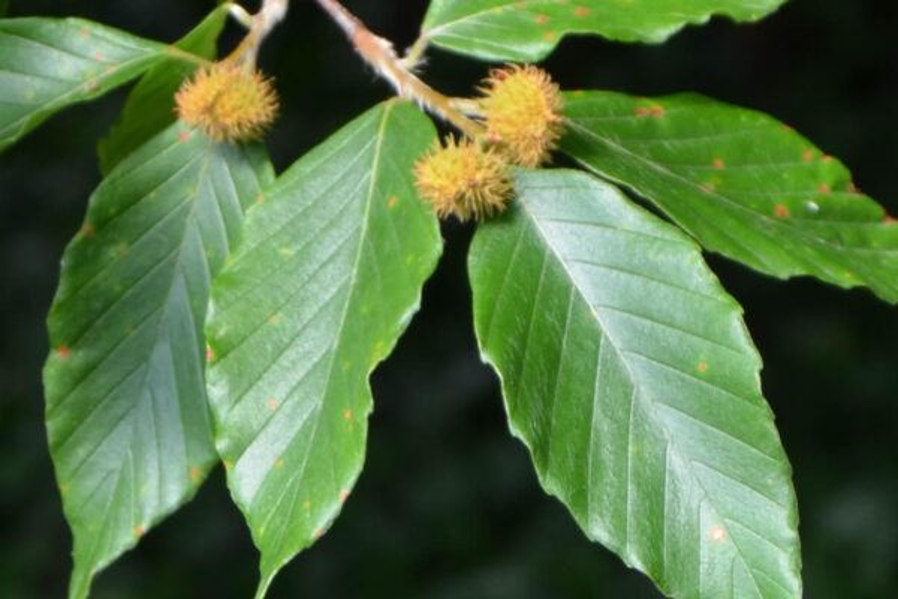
To grasp the spiny fruit husk at (523, 113), the gripper must open about 1.9 centimetres.
The length of the leaf midrib at (340, 327) is about 9.1 centimetres.
In this image, the depth of the leaf midrib at (340, 327) is roughly 42.6 centimetres.
